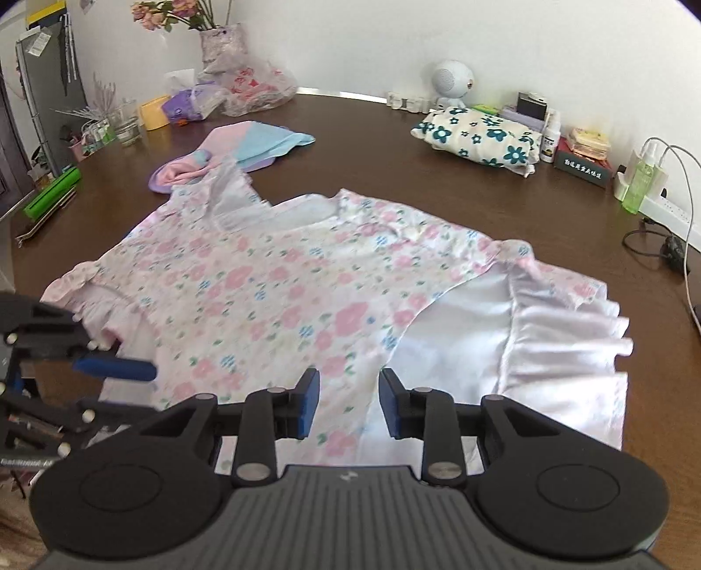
| dress position in the image | 272,281 |
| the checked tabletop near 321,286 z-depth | Can't see any checked tabletop. |
| point 625,231 distance to camera | 32.9 cm. |
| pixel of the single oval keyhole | Not in frame. |
| pixel of the tabletop | 394,162 |
